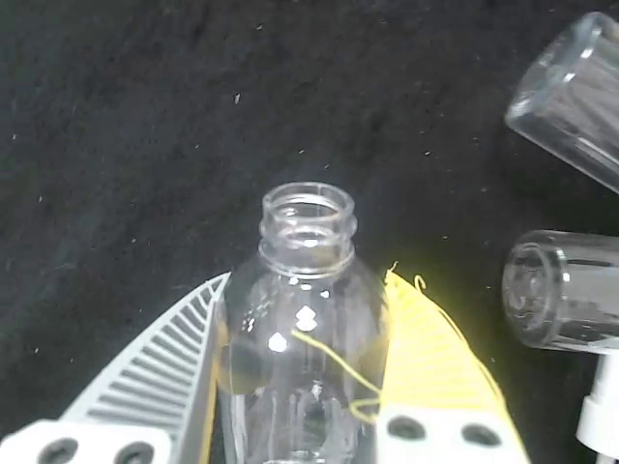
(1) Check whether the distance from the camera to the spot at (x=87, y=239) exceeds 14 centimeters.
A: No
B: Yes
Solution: B
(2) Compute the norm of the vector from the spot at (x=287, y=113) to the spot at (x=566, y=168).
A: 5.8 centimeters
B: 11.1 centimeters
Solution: B
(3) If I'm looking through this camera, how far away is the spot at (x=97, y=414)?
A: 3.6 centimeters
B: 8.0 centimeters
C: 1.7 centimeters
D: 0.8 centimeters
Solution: B
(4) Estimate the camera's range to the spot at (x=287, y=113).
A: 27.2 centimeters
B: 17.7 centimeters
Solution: B
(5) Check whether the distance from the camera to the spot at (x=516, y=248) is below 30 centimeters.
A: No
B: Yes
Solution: B
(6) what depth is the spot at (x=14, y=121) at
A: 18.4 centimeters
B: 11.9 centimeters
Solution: A
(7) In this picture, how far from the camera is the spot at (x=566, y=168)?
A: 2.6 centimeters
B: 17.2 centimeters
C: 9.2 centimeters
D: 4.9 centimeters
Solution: B
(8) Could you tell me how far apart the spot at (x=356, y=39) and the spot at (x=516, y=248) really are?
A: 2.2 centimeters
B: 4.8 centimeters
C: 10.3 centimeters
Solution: C
